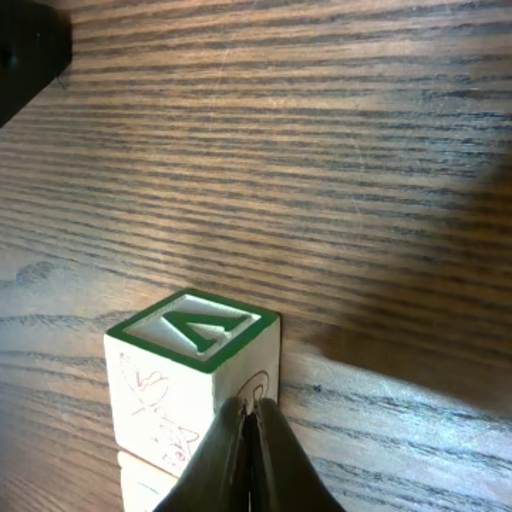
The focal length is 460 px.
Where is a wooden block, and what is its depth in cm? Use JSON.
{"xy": [192, 350], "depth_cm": 10.1}
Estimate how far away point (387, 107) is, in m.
0.087
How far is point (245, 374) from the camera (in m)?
0.104
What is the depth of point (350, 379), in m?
0.108
